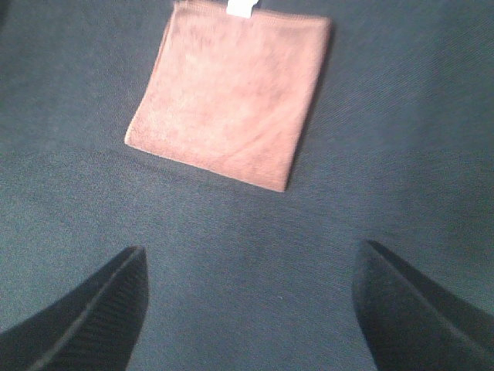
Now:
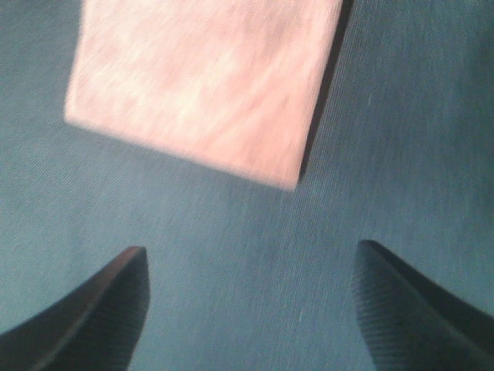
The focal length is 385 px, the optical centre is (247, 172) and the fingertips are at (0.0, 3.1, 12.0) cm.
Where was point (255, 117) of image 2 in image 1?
[259, 143]
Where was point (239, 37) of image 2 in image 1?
[253, 97]
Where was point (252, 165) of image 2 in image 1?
[254, 175]
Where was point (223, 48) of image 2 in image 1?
[242, 103]
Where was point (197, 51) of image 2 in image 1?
[225, 103]
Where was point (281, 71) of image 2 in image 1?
[278, 117]
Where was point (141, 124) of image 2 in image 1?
[179, 146]
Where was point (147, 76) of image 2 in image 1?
[189, 116]
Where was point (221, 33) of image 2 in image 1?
[242, 95]
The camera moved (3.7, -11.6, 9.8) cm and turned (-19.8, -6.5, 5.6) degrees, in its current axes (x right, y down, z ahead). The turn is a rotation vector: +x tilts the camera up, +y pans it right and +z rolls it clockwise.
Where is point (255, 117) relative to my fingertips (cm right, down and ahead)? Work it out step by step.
In image 1: (259, 143)
Lens distortion: small
Corrected for the turn = (259, 143) rotated by (19.8, 6.5, -5.6) degrees = (296, -5)
Parallax in y = -5 - 117 = -122 px
Pixels from centre = -5 - 172 = -177 px
Depth = (focal length * move down - pixels from centre * move ahead) / parallax = (385 * (-11.6) - (-177) * 9.8) / (-122) = (-4466 - (-1734.6)) / (-122) = -2731.4 / (-122) = 22.4 cm
Right of the camera = (x - centre x) * depth / focal length = (255 - 247) * 22.4 / 385 = 0.5 cm
Down from the camera = (y - centre y) * depth / focal length = (117 - 172) * 22.4 / 385 = -3.2 cm
From the fingertips = (right, down, depth) - fingertips = (0.5, -3.2, 22.4) - (0.0, 3.1, 12.0) = (0.5, -6.3, 10.4) cm
Between the fingers? no
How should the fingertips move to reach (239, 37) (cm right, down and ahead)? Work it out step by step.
In image 1: (253, 97)
Lens distortion: small
Corrected for the turn = (253, 97) rotated by (19.8, 6.5, -5.6) degrees = (286, -62)
Parallax in y = -62 - 37 = -99 px
Pixels from centre = -62 - 172 = -234 px
Depth = (focal length * move down - pixels from centre * move ahead) / parallax = (385 * (-11.6) - (-234) * 9.8) / (-99) = (-4466 - (-2293.2)) / (-99) = -2172.8 / (-99) = 21.9 cm
Right of the camera = (x - centre x) * depth / focal length = (239 - 247) * 21.9 / 385 = -0.5 cm
Down from the camera = (y - centre y) * depth / focal length = (37 - 172) * 21.9 / 385 = -7.7 cm
From the fingertips = (right, down, depth) - fingertips = (-0.5, -7.7, 21.9) - (0.0, 3.1, 12.0) = (-0.5, -10.8, 9.9) cm
Between the fingers? no
